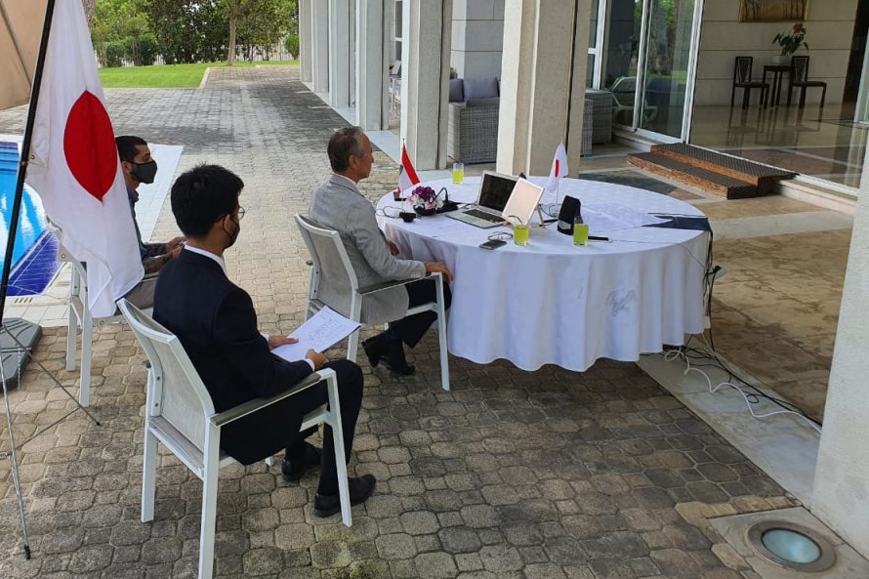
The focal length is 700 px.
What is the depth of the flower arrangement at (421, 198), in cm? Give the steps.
Endpoints: (408, 198), (437, 198)
True size: about 17.5 cm
Size in pixels = 437 - 408 = 29 px
Distance from the camera = focal length * true size / size in pixels = 700 * 17.5 / 29 = 422.4 cm
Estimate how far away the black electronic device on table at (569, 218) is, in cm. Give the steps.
Endpoints: (576, 197), (565, 234)
True size: about 20.5 cm
Size in pixels = sqrt((576 - 565)^2 + (234 - 197)^2) = 39 px
Distance from the camera = focal length * true size / size in pixels = 700 * 20.5 / 39 = 367.9 cm
